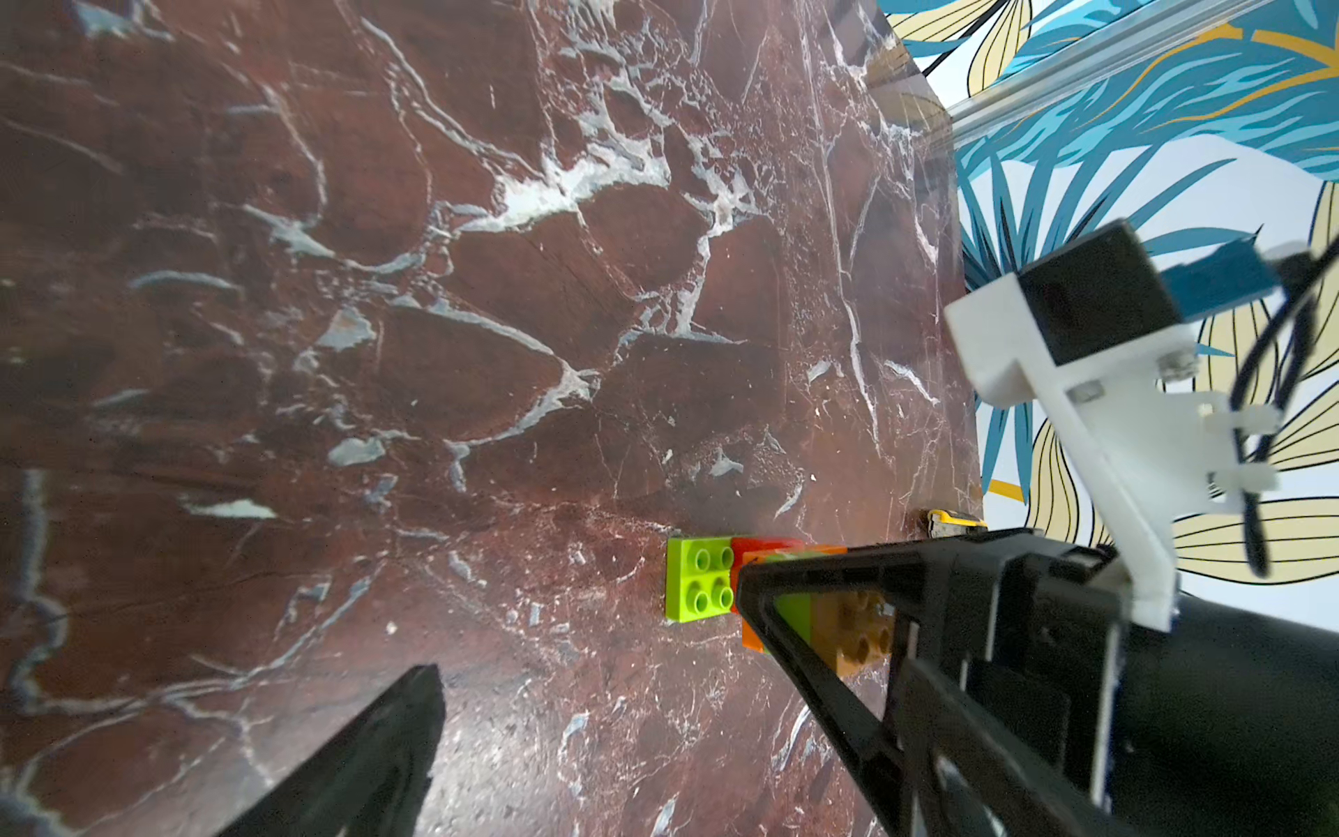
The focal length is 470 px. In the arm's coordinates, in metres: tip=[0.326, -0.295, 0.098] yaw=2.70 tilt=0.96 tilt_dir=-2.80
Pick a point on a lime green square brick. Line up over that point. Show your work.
Lime green square brick: at (699, 559)
Where the gripper would land: (489, 611)
Gap right in the picture: about 0.088 m
Gap up in the picture: about 0.007 m
Picture right, in the arm's axes = (cos(yaw), sin(yaw)) = (cos(2.70), sin(2.70)) = (-0.904, 0.427)
Picture up, in the arm's axes = (-sin(yaw), cos(yaw)) = (-0.427, -0.904)
Move = gap right * picture right + gap up * picture up = 0.088 * (-0.904, 0.427) + 0.007 * (-0.427, -0.904) = (-0.083, 0.031) m
Goal = tip + move = (0.326, -0.295) + (-0.083, 0.031) = (0.243, -0.264) m
Distance to move = sqrt((-0.083)^2 + 0.031^2) = 0.089 m
Lined up before moving (within 0.02 m)? 0.089 >= 0.02, so no
